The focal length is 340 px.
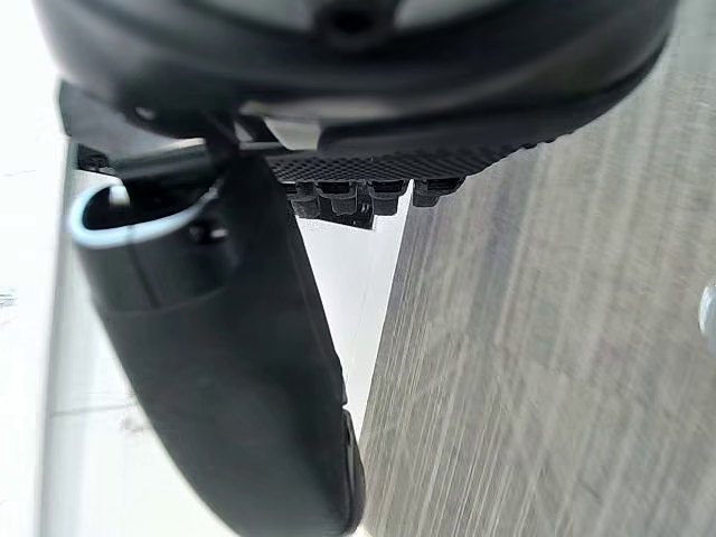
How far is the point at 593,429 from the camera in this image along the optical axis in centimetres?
58.3

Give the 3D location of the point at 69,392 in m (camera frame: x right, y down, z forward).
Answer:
(-0.497, 0.200, 0.576)

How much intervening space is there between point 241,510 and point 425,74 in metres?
0.08

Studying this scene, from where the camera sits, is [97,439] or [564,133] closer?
[564,133]

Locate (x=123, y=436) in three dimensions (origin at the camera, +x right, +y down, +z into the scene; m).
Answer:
(-0.451, 0.307, 0.643)

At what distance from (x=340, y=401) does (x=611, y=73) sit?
0.244 feet

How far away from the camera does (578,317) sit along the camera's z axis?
0.62m

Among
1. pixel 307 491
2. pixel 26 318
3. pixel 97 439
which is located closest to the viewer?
pixel 307 491

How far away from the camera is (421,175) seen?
0.296 feet

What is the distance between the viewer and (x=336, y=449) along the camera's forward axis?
2.67 inches

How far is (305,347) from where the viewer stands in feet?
0.20

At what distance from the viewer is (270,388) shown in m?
0.06

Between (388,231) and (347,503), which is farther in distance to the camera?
(388,231)

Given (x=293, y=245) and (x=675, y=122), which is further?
(x=675, y=122)

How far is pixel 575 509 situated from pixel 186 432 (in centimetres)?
77.8

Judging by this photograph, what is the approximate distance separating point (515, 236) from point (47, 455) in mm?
964

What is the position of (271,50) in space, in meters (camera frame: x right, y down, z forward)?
(-0.011, -0.027, 0.041)

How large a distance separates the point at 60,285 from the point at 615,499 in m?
0.95

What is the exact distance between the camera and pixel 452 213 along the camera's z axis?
2.867 feet

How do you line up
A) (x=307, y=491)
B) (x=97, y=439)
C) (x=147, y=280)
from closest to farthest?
(x=147, y=280), (x=307, y=491), (x=97, y=439)

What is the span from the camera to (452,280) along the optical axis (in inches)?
33.79

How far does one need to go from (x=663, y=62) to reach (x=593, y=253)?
1.093 feet

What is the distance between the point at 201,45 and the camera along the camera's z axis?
4.1cm
